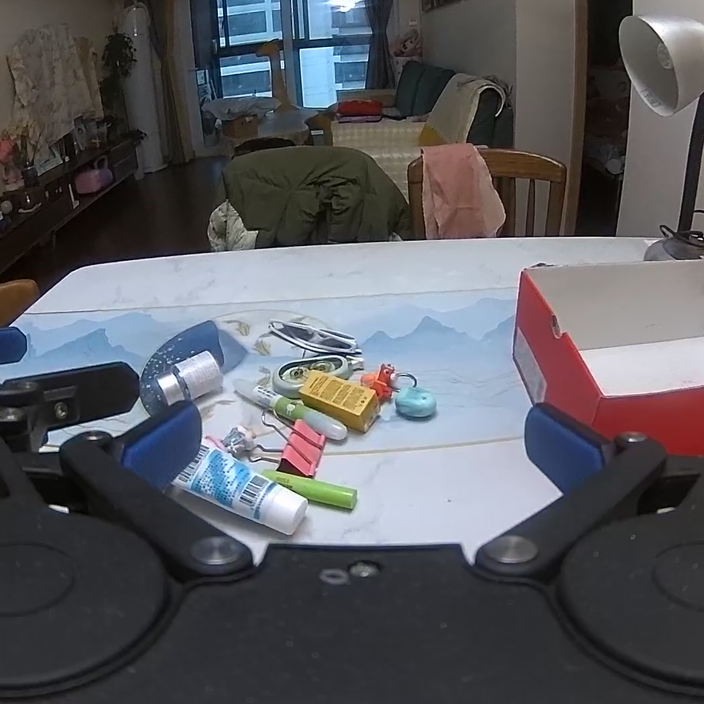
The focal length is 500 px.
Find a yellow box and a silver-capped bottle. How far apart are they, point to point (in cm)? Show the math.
Yellow box: at (339, 401), depth ≈ 46.4 cm
Silver-capped bottle: at (192, 374), depth ≈ 50.1 cm
Gap across the image ≈ 15.9 cm
Depth gap = 50.1 - 46.4 = 3.7 cm
Total distance = √(gap across the image² + depth gap²) = √(15.9² + 3.7²) = 16.3 cm
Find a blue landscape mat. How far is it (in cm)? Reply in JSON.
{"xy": [443, 321], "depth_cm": 63.8}
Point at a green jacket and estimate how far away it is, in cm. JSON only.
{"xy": [308, 198], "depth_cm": 150.5}
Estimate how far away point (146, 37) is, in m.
4.190
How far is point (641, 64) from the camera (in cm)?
57.6
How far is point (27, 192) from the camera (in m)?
2.783
